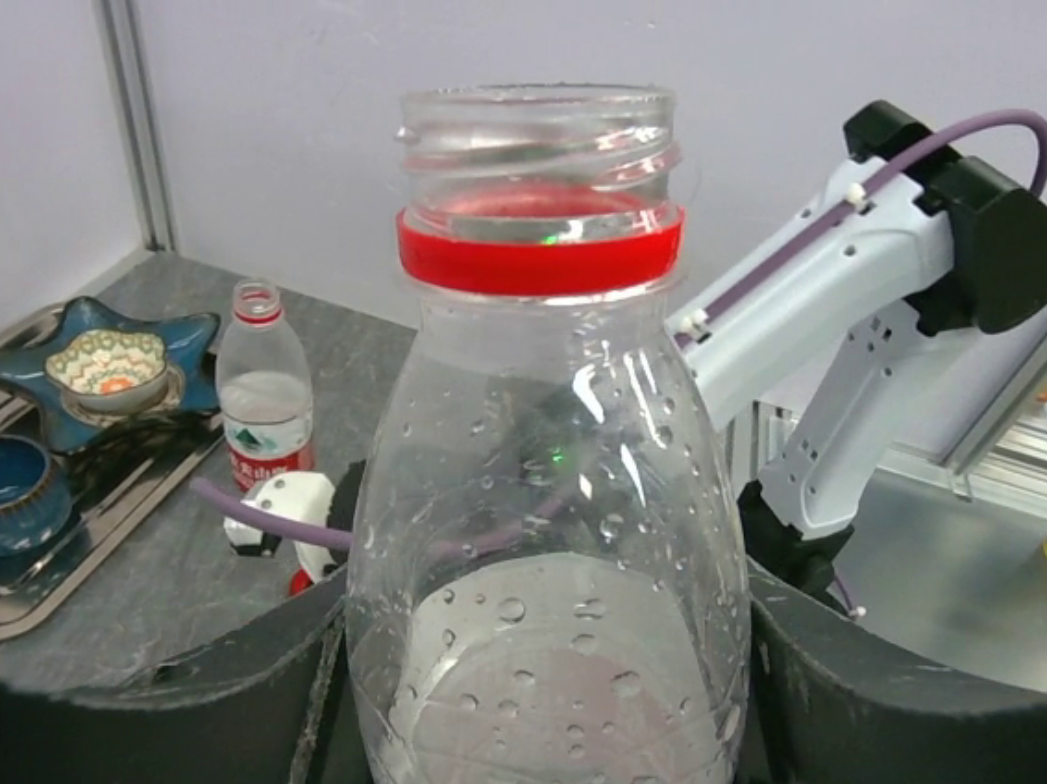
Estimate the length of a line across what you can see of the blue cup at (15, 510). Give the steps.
Actual size ~ 9.0 cm
Edges: (15, 437), (15, 553)
Size in pixels = 553 - 437 = 116 px
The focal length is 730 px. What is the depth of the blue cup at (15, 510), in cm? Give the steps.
Depth = focal length * actual size / size in pixels = 730 * 9.0 / 116 = 56.6 cm
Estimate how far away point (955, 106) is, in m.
0.63
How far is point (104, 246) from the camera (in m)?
0.83
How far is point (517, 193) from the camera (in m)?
0.07
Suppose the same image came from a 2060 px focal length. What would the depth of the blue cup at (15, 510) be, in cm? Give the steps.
Depth = focal length * actual size / size in pixels = 2060 * 9.0 / 116 = 159.8 cm
